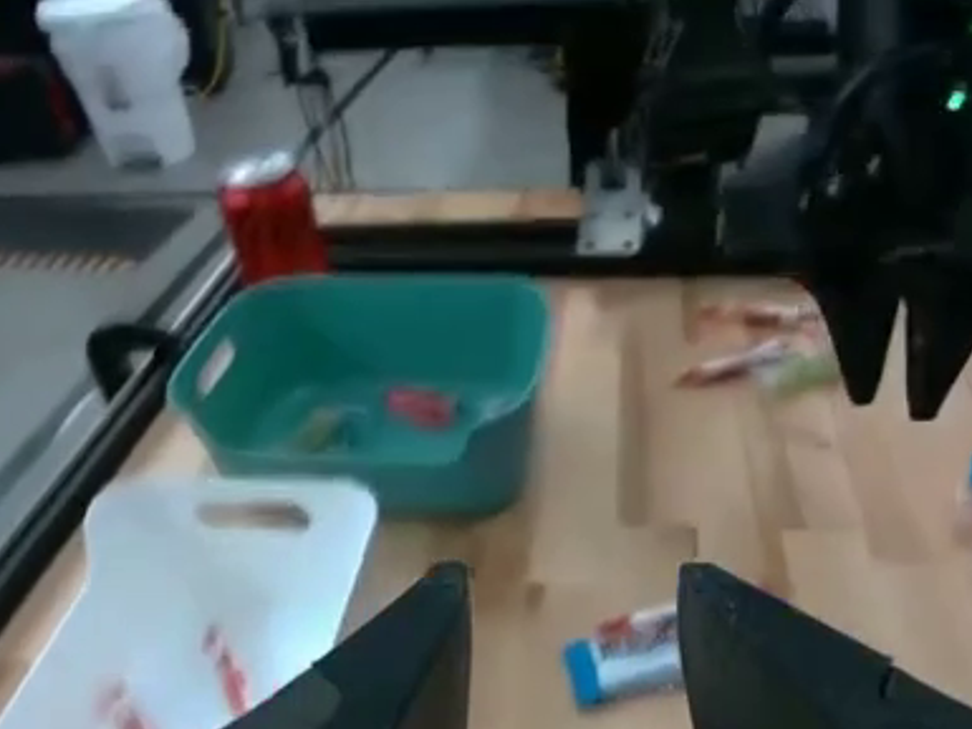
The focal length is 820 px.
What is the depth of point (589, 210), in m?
0.702
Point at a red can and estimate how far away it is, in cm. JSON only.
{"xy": [268, 203], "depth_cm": 56.6}
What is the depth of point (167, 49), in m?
3.170
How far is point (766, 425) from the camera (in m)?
0.504
